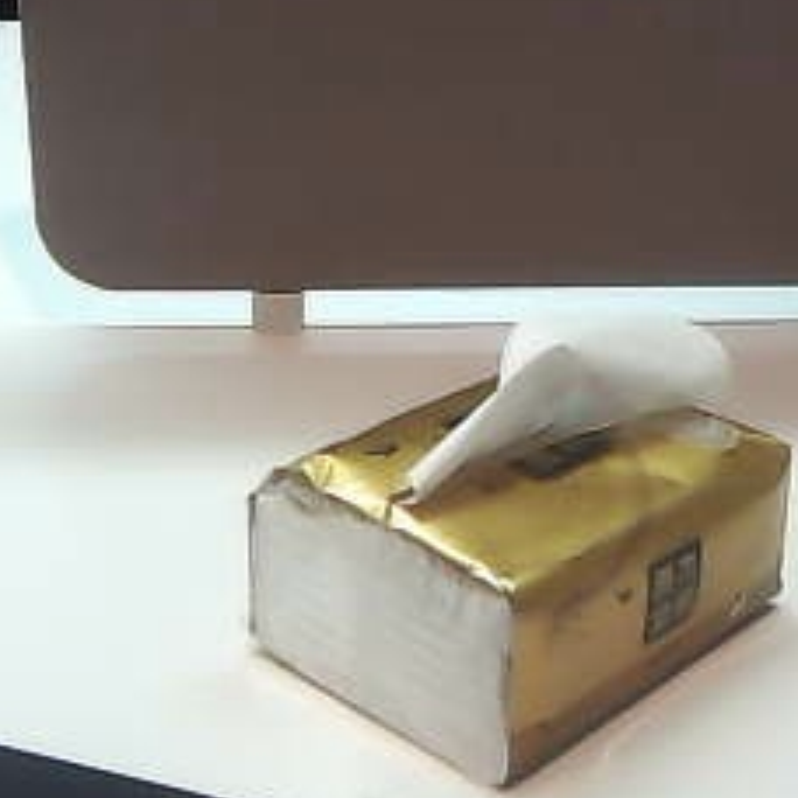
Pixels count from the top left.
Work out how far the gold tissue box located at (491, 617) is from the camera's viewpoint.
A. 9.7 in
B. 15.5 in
B
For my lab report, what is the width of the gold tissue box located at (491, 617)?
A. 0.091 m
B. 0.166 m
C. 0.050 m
A
